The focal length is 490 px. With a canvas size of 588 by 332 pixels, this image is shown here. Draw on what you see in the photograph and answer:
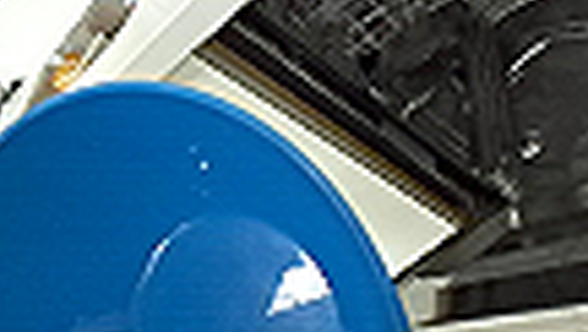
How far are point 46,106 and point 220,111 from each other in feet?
0.256

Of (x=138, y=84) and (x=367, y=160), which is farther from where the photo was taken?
(x=367, y=160)

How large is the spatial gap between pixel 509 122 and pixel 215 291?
28.67 inches

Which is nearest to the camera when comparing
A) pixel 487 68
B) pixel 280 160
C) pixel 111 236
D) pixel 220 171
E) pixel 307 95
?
pixel 280 160

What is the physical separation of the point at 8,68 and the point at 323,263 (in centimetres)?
194.5

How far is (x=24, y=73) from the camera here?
179.9 cm

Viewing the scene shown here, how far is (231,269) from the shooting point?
19.5cm

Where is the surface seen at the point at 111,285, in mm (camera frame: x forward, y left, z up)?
(215, 78, -52)

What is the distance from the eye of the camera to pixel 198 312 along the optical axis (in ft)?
0.670

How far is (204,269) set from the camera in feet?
0.664

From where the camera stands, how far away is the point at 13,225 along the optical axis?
200mm

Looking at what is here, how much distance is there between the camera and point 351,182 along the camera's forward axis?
578 mm

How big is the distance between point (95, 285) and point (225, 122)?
11.1 centimetres

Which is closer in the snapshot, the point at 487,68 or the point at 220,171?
the point at 220,171

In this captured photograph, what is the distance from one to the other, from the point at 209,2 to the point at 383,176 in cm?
36.6

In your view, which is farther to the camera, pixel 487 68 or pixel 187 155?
pixel 487 68

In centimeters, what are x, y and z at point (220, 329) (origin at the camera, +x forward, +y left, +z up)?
(19.9, 2.9, -6.6)

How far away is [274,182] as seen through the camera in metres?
0.153

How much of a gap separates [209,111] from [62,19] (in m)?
1.665

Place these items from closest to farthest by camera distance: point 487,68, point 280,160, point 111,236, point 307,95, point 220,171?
point 280,160 < point 220,171 < point 111,236 < point 307,95 < point 487,68

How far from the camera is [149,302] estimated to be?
0.214m

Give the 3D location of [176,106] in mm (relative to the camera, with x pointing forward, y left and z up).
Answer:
(159, 37, 19)

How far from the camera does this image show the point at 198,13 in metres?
0.436
